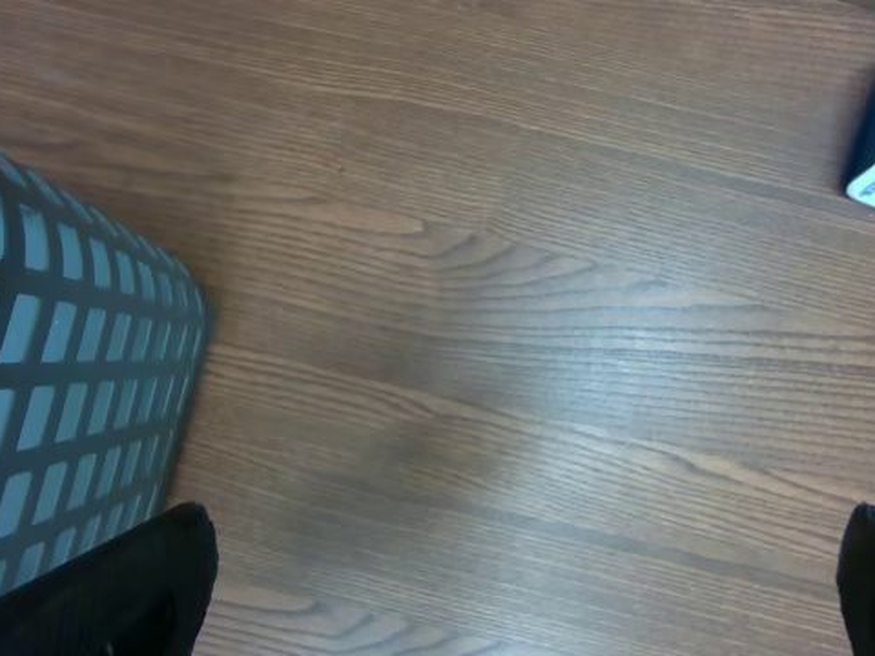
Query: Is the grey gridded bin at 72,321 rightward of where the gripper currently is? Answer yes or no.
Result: No.
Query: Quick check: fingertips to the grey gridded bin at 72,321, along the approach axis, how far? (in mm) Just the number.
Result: 151
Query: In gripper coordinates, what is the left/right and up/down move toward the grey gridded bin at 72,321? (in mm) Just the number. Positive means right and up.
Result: (-187, -33)
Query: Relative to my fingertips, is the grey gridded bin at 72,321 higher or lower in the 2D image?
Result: Higher.
